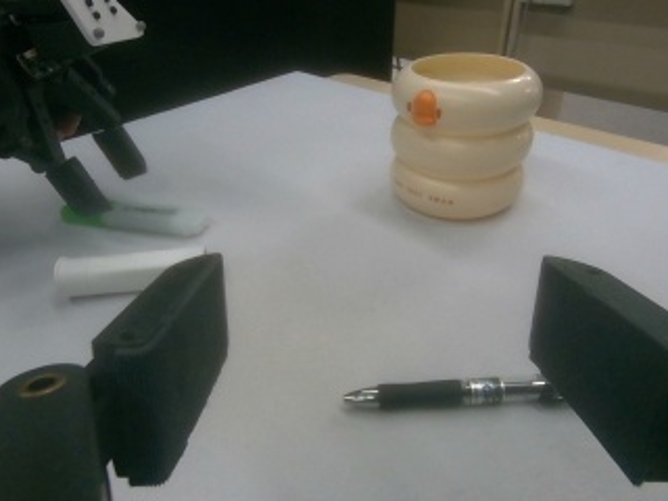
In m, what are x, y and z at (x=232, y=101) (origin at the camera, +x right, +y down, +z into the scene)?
(-0.131, -0.194, 0.590)

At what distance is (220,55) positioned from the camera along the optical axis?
1004 mm

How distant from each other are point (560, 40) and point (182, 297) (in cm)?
180.6

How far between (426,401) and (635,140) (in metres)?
0.45

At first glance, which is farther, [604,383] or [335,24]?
[335,24]

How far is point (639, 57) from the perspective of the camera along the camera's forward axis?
4.610 feet

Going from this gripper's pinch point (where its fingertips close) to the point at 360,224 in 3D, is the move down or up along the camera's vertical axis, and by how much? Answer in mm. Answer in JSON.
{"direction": "up", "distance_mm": 26}

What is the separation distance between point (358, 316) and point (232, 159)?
0.25m

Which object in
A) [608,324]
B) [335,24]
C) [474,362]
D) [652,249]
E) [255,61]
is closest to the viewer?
[608,324]

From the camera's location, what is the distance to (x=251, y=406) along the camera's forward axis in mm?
218

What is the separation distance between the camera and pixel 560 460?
189mm

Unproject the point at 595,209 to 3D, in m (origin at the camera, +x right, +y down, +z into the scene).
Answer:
(0.201, -0.031, 0.344)

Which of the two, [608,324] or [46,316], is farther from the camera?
[46,316]

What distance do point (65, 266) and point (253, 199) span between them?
0.498 ft

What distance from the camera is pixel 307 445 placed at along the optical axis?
0.20 metres

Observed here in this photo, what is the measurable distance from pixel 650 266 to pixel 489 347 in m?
0.14

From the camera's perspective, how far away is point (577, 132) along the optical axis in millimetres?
512

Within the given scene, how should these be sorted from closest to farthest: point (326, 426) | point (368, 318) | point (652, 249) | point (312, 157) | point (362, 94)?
1. point (326, 426)
2. point (368, 318)
3. point (652, 249)
4. point (312, 157)
5. point (362, 94)

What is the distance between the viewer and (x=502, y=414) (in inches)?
8.21

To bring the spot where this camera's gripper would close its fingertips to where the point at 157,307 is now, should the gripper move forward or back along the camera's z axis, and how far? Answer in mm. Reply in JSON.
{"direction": "back", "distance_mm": 40}

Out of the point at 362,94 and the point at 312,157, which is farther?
the point at 362,94

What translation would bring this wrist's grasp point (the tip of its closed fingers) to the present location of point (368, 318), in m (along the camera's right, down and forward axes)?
(0.010, 0.033, 0.151)

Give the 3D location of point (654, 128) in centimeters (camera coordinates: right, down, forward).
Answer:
(127.6, -48.7, 178.2)

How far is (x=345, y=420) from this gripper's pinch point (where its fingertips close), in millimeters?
121

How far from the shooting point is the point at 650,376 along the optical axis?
0.236ft

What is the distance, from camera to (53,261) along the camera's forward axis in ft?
1.06

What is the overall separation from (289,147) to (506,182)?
22.8 centimetres
